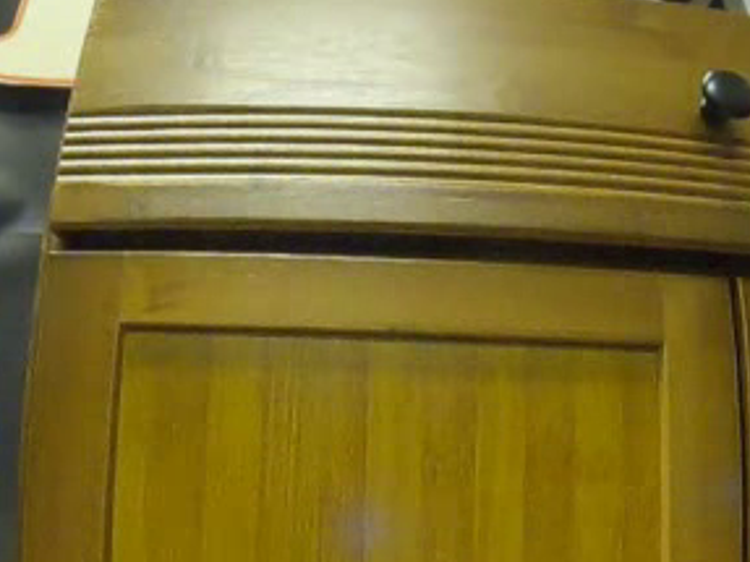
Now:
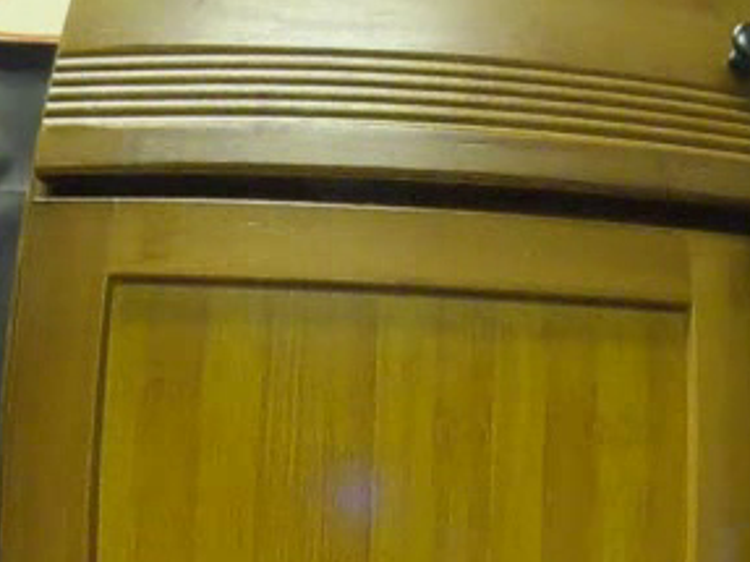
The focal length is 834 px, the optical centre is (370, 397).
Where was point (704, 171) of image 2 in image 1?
[678, 217]
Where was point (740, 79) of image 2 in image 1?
[712, 126]
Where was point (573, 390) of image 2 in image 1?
[552, 427]
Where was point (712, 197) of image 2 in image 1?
[686, 242]
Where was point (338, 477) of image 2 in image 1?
[333, 510]
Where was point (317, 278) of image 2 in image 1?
[312, 326]
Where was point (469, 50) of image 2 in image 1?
[456, 107]
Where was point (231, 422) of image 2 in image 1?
[234, 459]
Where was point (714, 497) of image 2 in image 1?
[688, 525]
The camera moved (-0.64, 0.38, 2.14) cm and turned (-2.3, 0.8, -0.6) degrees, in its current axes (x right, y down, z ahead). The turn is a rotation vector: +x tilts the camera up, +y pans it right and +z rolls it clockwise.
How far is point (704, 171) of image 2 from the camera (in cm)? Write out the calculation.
In image 1: (678, 217)
Lens distortion: too large to triangulate
Depth ≈ 27.3 cm
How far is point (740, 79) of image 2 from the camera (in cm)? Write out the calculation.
In image 1: (712, 126)
Lens distortion: too large to triangulate
Depth ≈ 28.3 cm
